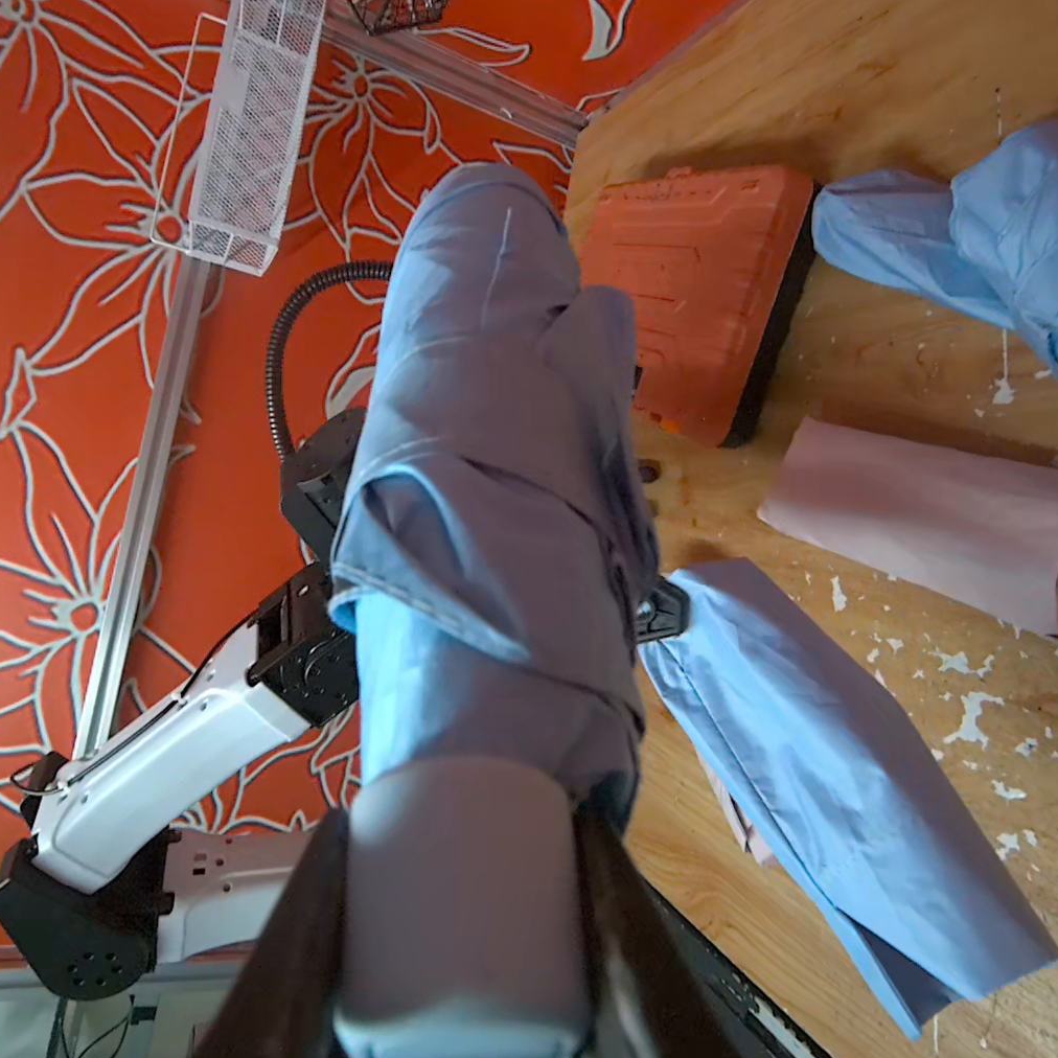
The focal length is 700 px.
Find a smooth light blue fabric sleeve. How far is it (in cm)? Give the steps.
Position in the image: (804, 735)
Edge pixels: (764, 840), (916, 729)
Apparent size = sqrt((916 - 764)^2 + (840 - 729)^2) = 188 px
Physical size: about 7.0 cm
Distance from the camera = focal length * physical size / apparent size = 700 * 7.0 / 188 = 26.1 cm
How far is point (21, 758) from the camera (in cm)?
73.5
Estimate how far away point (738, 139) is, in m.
0.615
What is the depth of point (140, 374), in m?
0.773
